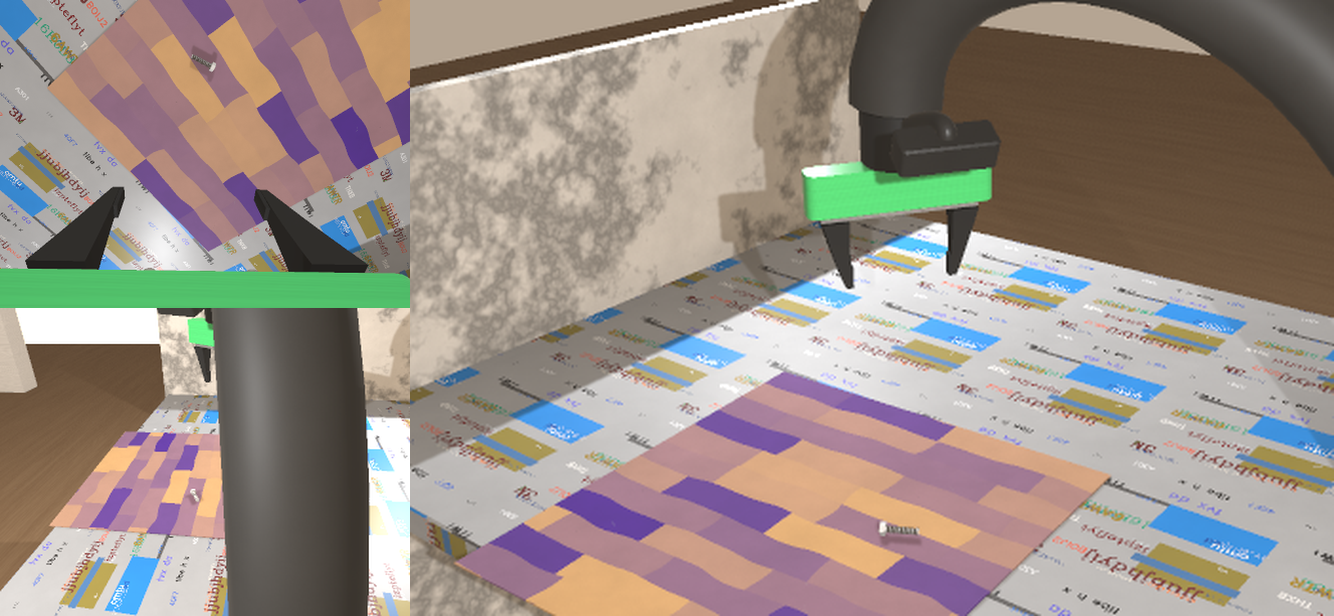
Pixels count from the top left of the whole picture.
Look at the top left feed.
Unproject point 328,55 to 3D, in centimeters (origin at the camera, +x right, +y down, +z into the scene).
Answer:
(14.5, -12.0, 30.1)

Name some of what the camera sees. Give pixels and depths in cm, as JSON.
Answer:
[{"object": "bolt", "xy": [204, 62], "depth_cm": 28.1}]

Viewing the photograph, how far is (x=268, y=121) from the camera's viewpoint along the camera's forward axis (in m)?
0.330

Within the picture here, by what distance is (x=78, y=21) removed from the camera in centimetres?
25.3

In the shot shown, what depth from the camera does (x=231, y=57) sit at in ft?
0.945

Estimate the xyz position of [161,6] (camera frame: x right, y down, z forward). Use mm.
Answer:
(-51, -167, 256)

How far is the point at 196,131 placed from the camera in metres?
0.325

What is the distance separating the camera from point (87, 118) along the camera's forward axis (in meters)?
0.301

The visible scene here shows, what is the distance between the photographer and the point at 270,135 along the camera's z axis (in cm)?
33.9

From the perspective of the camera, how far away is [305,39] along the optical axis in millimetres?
289

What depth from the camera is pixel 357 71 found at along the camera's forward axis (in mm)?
313
